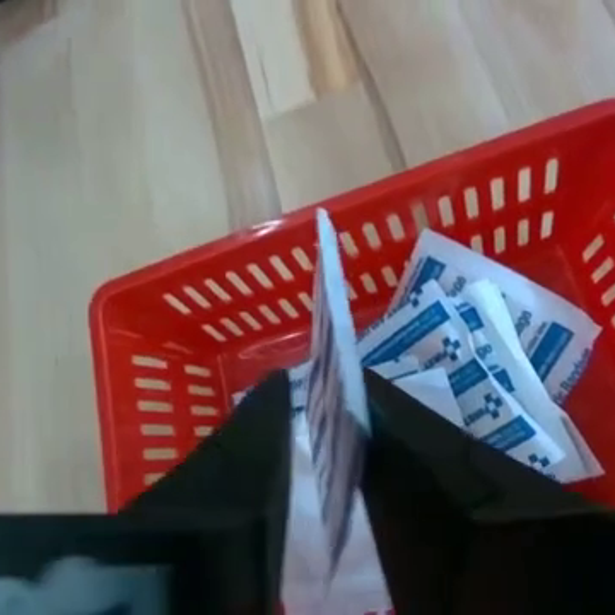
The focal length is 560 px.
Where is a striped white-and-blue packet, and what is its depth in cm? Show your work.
Location: (421, 332)
Endpoints: (391, 315), (551, 467)
Size in pixels = sqrt((551 - 391)^2 + (467 - 315)^2) = 221 px
Physical size: about 5.4 cm
Depth = focal length * physical size / size in pixels = 560 * 5.4 / 221 = 13.7 cm
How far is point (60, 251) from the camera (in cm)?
25.0
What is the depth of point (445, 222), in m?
0.160
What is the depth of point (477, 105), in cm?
20.2
